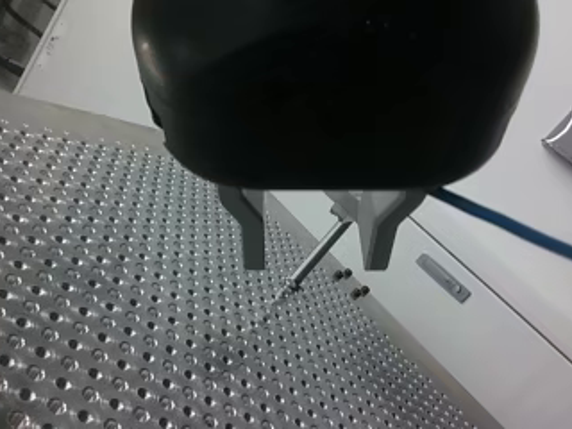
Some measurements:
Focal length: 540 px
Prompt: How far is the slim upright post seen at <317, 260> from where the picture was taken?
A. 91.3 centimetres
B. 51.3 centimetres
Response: B

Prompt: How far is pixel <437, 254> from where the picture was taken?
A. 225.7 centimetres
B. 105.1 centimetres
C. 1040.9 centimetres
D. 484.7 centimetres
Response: B

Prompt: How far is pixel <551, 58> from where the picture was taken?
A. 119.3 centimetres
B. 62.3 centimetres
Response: A

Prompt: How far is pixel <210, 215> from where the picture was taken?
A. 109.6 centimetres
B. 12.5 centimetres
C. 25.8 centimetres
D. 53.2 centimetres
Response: D

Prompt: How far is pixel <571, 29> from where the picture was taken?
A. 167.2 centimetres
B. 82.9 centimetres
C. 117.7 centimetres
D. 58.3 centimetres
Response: C

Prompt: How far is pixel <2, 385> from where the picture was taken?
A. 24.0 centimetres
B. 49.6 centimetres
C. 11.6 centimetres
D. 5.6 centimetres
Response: A

